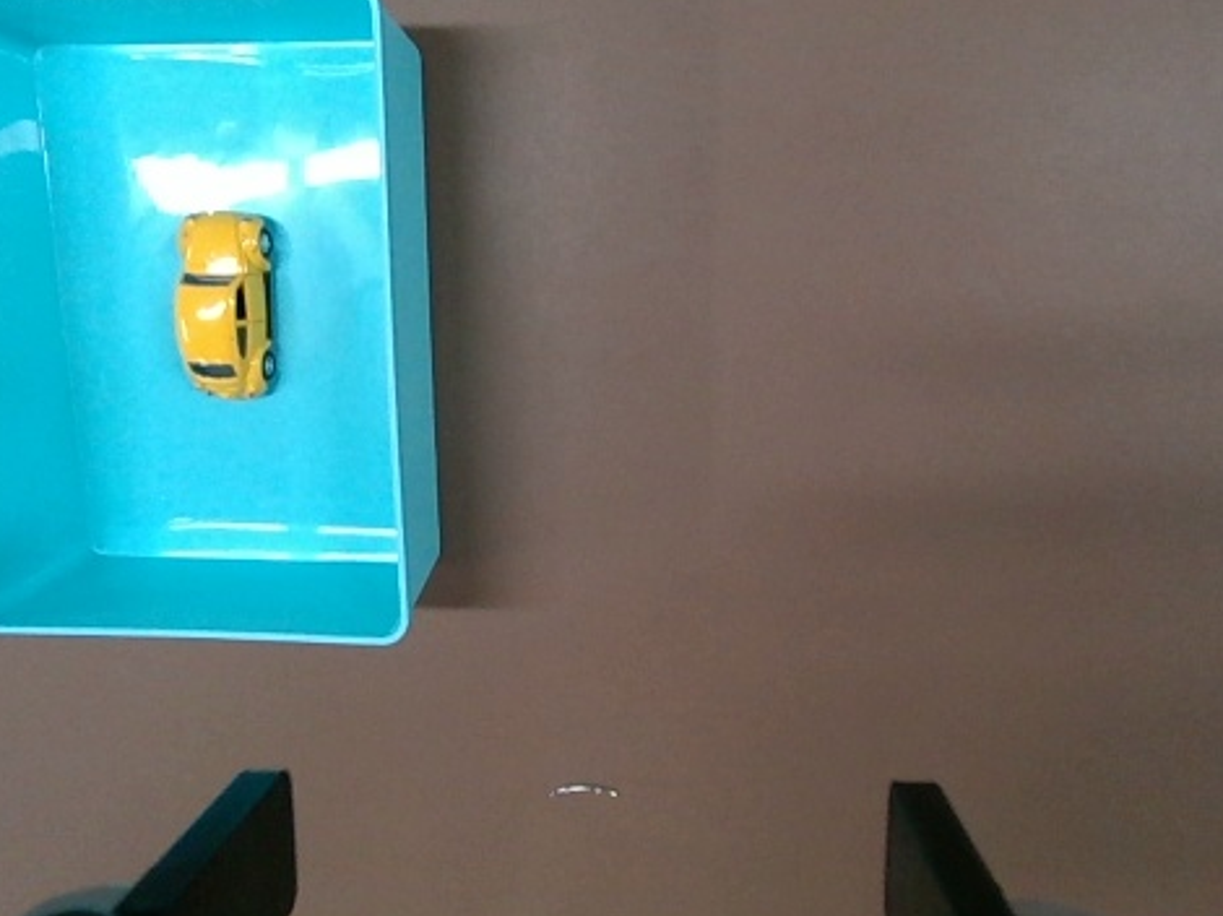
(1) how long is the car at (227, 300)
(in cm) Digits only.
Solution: 10.1
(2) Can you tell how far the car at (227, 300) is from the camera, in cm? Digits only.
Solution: 54.9
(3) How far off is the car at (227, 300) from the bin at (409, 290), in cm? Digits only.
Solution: 10.8
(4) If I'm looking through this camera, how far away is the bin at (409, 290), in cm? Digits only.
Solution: 52.6
